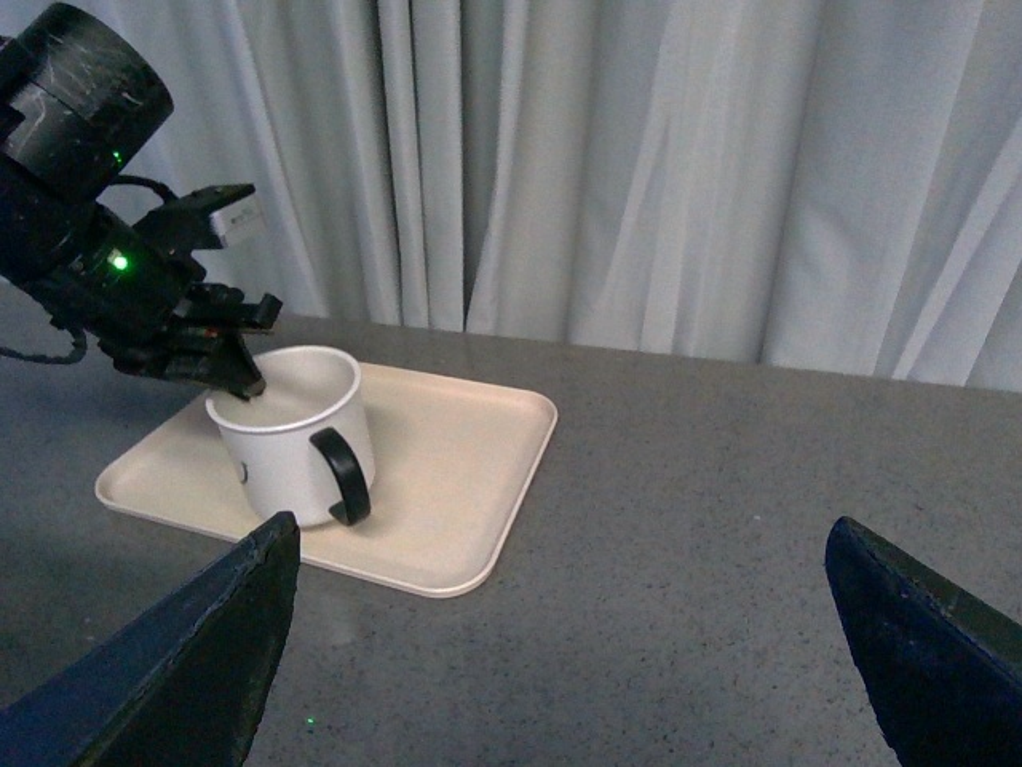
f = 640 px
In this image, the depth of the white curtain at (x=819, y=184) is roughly 0.499 m.
